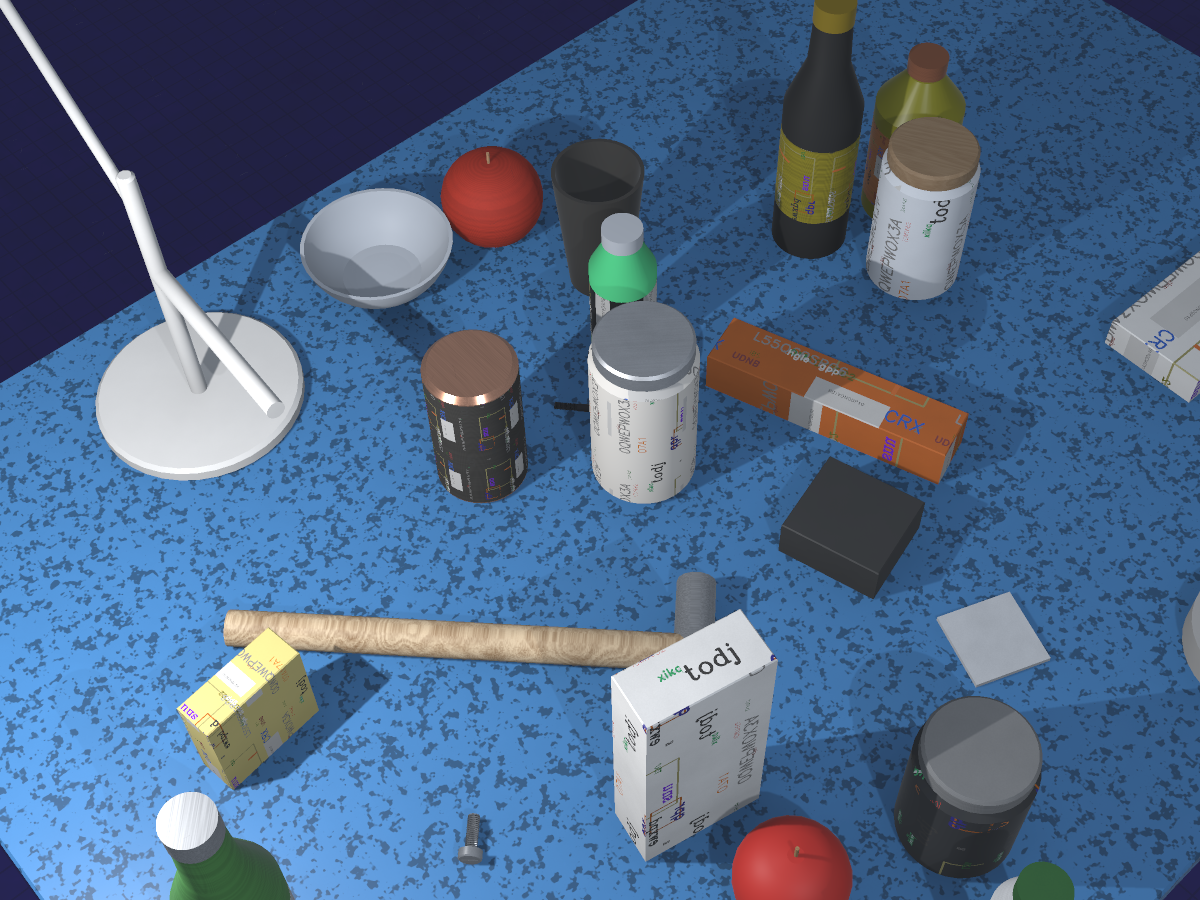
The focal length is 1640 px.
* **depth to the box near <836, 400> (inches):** 46
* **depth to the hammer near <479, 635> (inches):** 43
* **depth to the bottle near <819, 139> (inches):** 48
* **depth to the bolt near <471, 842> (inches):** 40
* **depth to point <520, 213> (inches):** 50
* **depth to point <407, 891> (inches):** 40
